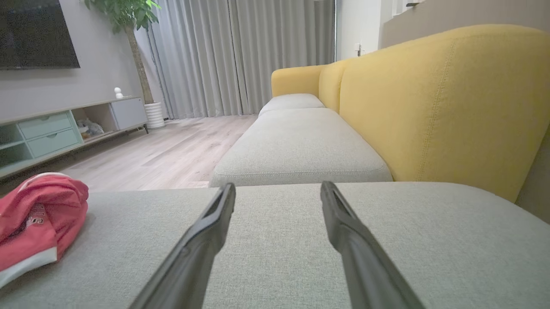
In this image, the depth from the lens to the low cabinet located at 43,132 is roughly 163.4 centimetres.
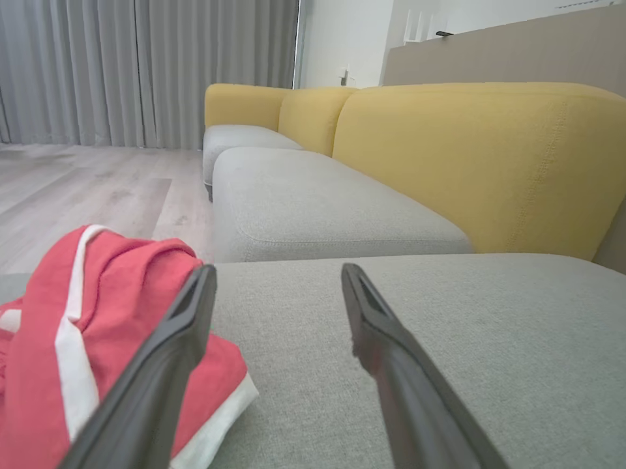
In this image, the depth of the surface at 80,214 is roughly 142.3 centimetres.
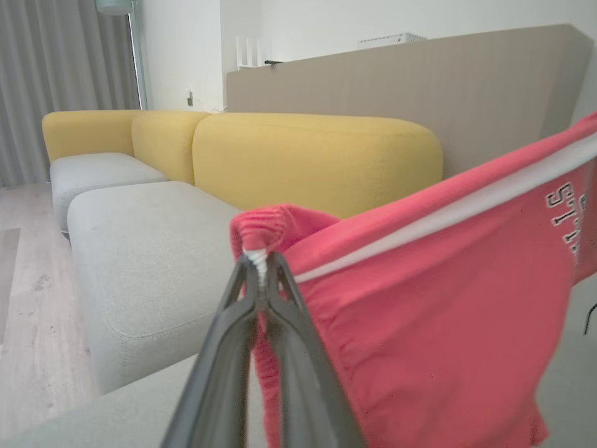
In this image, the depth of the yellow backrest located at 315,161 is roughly 87.3 centimetres.
